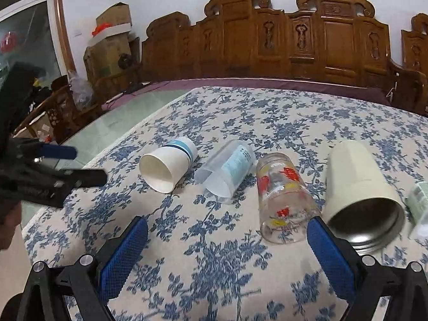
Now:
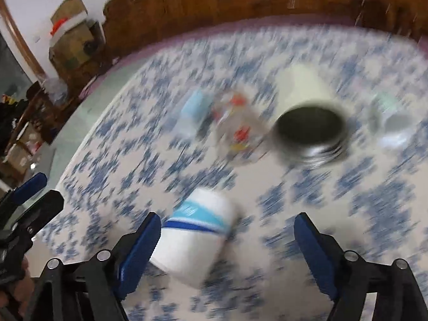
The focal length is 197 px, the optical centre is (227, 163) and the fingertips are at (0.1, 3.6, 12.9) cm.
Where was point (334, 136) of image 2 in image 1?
[381, 225]
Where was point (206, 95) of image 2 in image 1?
[247, 152]
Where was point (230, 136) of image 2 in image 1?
[270, 209]
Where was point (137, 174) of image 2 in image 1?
[151, 221]
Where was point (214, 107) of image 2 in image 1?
[258, 171]
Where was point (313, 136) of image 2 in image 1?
[362, 223]
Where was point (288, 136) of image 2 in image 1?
[339, 220]
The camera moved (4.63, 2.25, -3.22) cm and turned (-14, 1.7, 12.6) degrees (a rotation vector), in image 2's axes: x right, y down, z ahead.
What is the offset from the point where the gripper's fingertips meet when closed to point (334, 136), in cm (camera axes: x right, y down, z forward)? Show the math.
In image 1: (381, 225)
Lens distortion: too large to triangulate
Depth ≈ 20.8 cm
Right of the camera ≈ 12.8 cm
Down from the camera ≈ -3.3 cm
From the fingertips = (right, down, depth) - fingertips = (12.8, -3.3, 20.8) - (0.1, 3.6, 12.9) = (12.7, -6.9, 7.9) cm
If I closed now, would that point be between the fingertips? no
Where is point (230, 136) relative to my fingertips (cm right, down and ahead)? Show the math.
In image 1: (270, 209)
Lens distortion: small
With the camera's turn undone = (270, 209) rotated by (14, -1.7, -12.6) degrees = (267, 151)
Shift in x = 267 - 230 = 37 px
Pixels from centre = 267 - 227 = 40 px
Depth = (focal length * move right - pixels from centre * move ahead) / shift = (197 * 4.63 - 40 * (-3.22)) / 37 = (912.11 - (-128.8)) / 37 = 1040.91 / 37 = 28.1 cm
Right of the camera = (x - centre x) * depth / focal length = (230 - 227) * 28.1 / 197 = 0.4 cm
Down from the camera = (y - centre y) * depth / focal length = (136 - 163) * 28.1 / 197 = -3.9 cm
From the fingertips = (right, down, depth) - fingertips = (0.4, -3.9, 28.1) - (0.1, 3.6, 12.9) = (0.3, -7.5, 15.2) cm
If I closed now, would that point be between the fingertips? no
